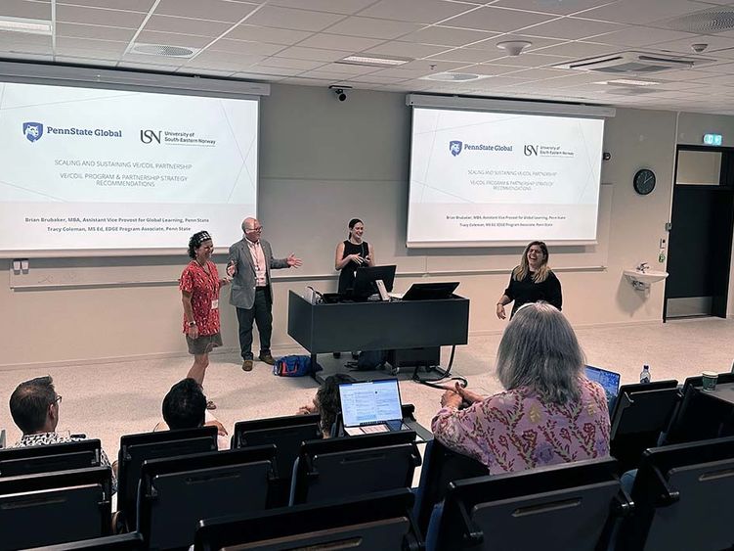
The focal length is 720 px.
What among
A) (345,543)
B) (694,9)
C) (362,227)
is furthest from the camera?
(362,227)

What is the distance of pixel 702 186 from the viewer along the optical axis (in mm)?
10154

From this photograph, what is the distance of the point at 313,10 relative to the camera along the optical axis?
4.30 metres

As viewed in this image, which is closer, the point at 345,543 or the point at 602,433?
the point at 345,543

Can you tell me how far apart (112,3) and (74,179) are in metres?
2.88

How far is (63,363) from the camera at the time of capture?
6780 millimetres

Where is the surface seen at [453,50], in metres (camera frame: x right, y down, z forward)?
(0.66, -1.72, 5.53)

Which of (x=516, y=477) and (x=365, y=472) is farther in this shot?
(x=365, y=472)

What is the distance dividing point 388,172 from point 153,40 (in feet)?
11.0

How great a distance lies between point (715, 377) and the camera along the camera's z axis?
3442mm

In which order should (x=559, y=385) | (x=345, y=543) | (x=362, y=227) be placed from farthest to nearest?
(x=362, y=227) → (x=559, y=385) → (x=345, y=543)

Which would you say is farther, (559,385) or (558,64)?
(558,64)

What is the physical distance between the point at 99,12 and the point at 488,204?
208 inches

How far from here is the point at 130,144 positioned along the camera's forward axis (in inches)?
269

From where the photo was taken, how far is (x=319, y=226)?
7736 millimetres

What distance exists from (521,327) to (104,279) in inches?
215

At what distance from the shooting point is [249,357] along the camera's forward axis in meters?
6.97

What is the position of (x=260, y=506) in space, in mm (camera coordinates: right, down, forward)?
(-365, 790, 2451)

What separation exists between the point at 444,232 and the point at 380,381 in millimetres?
4824

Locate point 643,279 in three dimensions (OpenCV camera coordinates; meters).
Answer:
(3.60, 0.05, 9.51)

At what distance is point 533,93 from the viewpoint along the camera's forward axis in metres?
8.11

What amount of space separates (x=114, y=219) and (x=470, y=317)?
13.9 feet

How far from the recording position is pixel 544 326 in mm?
2310
